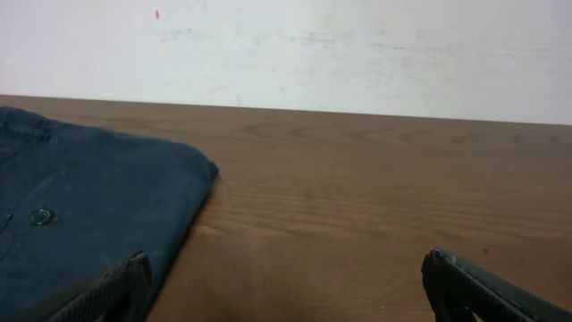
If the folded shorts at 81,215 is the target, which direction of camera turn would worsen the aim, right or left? right
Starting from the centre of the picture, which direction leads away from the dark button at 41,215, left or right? right
